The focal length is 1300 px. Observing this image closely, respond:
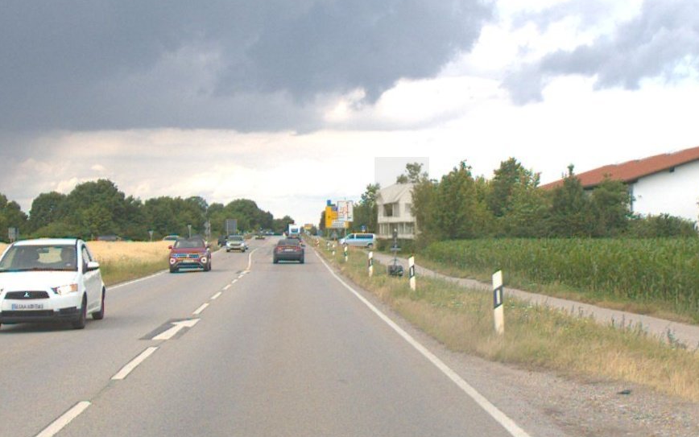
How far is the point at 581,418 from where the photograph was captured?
1121 centimetres

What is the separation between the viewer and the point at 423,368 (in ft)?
50.1

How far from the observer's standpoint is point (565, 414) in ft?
37.8

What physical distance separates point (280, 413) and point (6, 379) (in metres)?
4.26

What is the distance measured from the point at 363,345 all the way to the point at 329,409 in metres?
6.83

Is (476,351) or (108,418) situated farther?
(476,351)

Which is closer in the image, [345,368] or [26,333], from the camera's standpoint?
[345,368]

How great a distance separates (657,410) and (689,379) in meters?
1.59

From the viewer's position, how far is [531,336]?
16170mm

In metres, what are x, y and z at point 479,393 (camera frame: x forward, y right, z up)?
(12.84, 1.28, -1.64)

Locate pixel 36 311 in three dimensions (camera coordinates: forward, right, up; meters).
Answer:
(22.51, -5.44, -1.55)

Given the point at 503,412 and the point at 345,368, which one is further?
the point at 345,368

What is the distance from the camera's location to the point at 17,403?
39.1ft

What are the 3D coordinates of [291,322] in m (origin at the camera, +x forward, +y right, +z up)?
(23.32, -1.04, -1.78)

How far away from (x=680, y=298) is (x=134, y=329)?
50.5 feet

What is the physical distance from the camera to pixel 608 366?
45.5 feet

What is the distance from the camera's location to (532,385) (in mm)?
13587

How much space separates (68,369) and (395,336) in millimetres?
6103

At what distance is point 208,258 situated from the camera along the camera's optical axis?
198 ft

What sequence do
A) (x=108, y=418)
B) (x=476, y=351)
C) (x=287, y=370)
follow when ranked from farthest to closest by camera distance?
(x=476, y=351) > (x=287, y=370) > (x=108, y=418)

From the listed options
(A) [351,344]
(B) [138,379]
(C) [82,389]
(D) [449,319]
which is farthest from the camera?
(D) [449,319]

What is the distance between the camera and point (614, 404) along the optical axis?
1181 cm

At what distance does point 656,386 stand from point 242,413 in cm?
404
